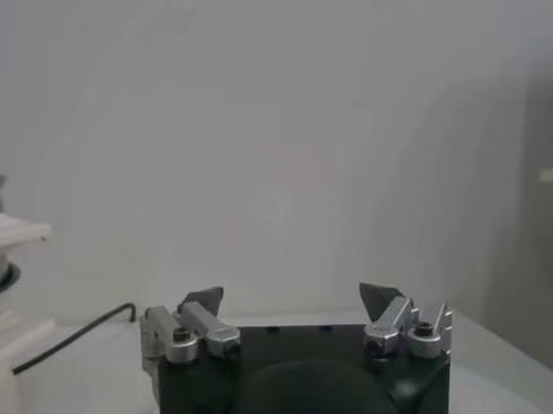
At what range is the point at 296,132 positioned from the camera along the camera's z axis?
570 mm

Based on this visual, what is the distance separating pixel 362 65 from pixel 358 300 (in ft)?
1.221

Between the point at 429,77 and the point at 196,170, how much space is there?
39.0 centimetres

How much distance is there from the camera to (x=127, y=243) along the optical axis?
56.5 cm

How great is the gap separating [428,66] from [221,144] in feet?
1.131

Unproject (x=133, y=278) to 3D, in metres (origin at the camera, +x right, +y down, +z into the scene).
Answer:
(-0.218, 0.109, 0.571)

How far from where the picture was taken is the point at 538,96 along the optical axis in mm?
602

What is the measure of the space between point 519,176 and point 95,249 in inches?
27.15

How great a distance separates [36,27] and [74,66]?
0.069 meters

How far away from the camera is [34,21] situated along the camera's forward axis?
0.518 m

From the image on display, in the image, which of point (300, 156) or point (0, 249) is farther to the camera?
point (300, 156)

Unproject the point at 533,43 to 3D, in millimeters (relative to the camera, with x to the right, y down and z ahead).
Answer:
(414, -264, 591)

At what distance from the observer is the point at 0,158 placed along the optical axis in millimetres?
535

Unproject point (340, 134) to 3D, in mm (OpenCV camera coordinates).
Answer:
(99, -112, 577)

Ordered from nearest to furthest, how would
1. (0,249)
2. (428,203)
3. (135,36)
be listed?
(0,249)
(135,36)
(428,203)

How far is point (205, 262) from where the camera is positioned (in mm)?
579

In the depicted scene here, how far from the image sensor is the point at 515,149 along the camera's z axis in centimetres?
60.7

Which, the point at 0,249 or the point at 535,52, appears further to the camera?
the point at 535,52

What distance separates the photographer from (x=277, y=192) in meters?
0.577

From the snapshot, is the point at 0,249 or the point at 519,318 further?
the point at 519,318

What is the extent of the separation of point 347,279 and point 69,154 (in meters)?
0.461

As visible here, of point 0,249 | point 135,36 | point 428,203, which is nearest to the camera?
point 0,249

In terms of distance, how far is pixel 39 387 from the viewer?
395 mm
